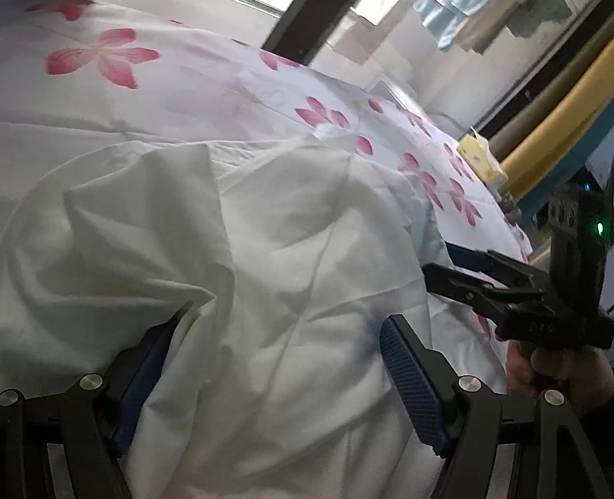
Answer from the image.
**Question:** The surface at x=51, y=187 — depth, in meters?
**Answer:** 0.100 meters

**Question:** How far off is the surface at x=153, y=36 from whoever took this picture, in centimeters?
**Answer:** 22.8 centimeters

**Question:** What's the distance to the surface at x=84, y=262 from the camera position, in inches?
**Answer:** 3.6 inches

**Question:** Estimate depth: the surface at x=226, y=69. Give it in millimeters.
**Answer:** 269 millimeters

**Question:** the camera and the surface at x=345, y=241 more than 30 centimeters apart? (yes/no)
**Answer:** no

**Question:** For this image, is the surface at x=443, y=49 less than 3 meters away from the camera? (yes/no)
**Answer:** yes

